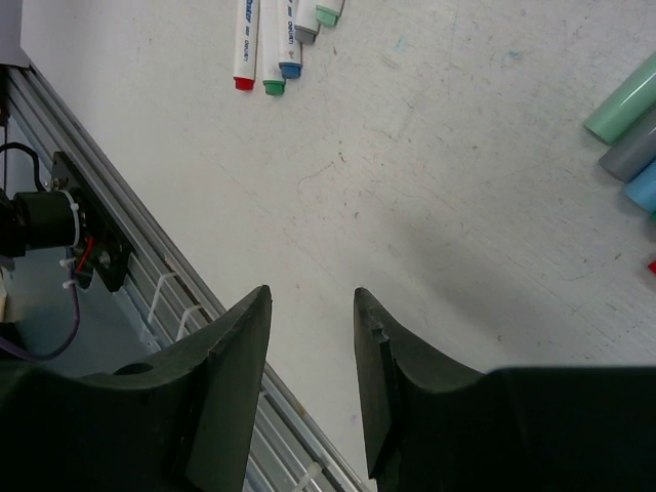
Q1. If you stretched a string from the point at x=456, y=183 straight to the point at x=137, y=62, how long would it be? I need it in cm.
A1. 31.4 cm

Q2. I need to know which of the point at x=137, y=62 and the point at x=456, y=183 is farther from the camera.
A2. the point at x=137, y=62

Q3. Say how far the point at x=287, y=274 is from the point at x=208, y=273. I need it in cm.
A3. 9.1 cm

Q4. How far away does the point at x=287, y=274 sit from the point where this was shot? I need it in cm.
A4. 26.5 cm

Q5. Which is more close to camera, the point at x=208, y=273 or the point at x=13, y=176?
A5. the point at x=208, y=273

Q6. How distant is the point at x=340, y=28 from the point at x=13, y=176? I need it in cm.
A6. 68.0 cm

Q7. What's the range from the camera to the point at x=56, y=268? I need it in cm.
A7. 56.6 cm

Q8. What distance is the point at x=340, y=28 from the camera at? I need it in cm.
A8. 21.4 cm

